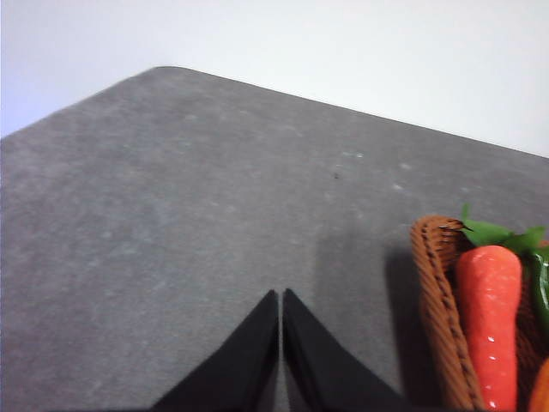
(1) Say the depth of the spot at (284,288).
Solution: 307 mm.
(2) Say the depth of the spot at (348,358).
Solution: 84 mm.
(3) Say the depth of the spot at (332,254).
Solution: 357 mm.
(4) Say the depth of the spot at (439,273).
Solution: 248 mm.
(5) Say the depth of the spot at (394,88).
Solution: 703 mm.
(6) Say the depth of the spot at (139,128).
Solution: 489 mm.
